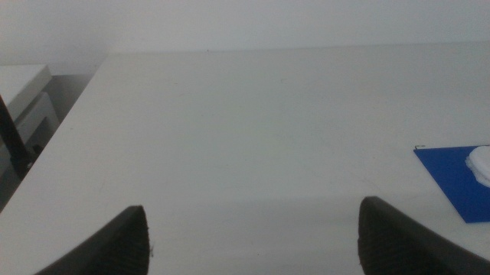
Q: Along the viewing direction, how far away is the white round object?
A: about 329mm
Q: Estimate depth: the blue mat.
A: about 302mm
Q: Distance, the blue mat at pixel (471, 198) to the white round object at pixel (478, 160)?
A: about 48mm
